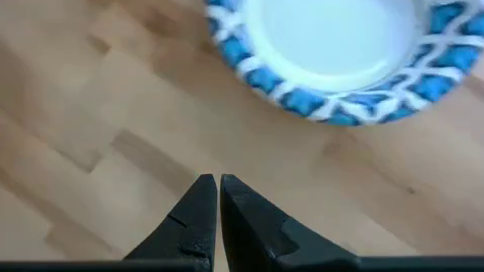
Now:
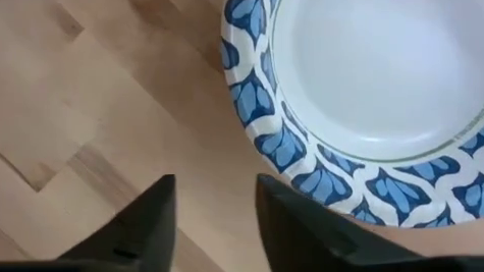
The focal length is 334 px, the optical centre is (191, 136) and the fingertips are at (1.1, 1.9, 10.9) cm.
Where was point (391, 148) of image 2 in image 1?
[360, 79]
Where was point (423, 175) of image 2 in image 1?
[384, 88]
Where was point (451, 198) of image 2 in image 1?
[406, 92]
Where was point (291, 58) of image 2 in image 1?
[265, 36]
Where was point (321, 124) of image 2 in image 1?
[303, 76]
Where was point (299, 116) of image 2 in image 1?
[282, 72]
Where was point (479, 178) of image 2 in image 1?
[421, 76]
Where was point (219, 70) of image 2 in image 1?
[216, 57]
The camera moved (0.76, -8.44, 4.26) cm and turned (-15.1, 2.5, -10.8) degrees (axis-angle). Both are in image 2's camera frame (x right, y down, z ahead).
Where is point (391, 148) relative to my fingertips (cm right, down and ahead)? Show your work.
In image 1: (360, 79)
Lens distortion: small
Corrected for the turn = (360, 79) rotated by (15.1, -2.5, 10.8) degrees = (370, 19)
Disparity in y = 19 - 148 = -129 px
Pixels from centre = 19 - 136 = -117 px
Depth = (focal length * move down - pixels from centre * move ahead) / disparity = (334 * (-8.44) - (-117) * 4.26) / (-129) = (-2818.96 - (-498.42)) / (-129) = -2320.54 / (-129) = 18.0 cm
Right of the camera = (x - centre x) * depth / focal length = (391 - 191) * 18.0 / 334 = 10.8 cm
Down from the camera = (y - centre y) * depth / focal length = (148 - 136) * 18.0 / 334 = 0.6 cm
From the fingertips = (right, down, depth) - fingertips = (10.8, 0.6, 18.0) - (1.1, 1.9, 10.9) = (9.7, -1.3, 7.1) cm
Would closing now pinch that exact spot? no
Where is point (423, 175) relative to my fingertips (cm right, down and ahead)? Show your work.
In image 1: (384, 88)
Lens distortion: small
Corrected for the turn = (384, 88) rotated by (15.1, -2.5, 10.8) degrees = (390, 34)
Disparity in y = 34 - 175 = -141 px
Pixels from centre = 34 - 136 = -102 px
Depth = (focal length * move down - pixels from centre * move ahead) / disparity = (334 * (-8.44) - (-102) * 4.26) / (-141) = (-2818.96 - (-434.52)) / (-141) = -2384.44 / (-141) = 16.9 cm
Right of the camera ~ 11.9 cm
Down from the camera ~ 2.0 cm
From the fingertips = (right, down, depth) - fingertips = (11.9, 2.0, 16.9) - (1.1, 1.9, 10.9) = (10.8, 0.1, 6.0) cm
Would closing now pinch that exact spot? no
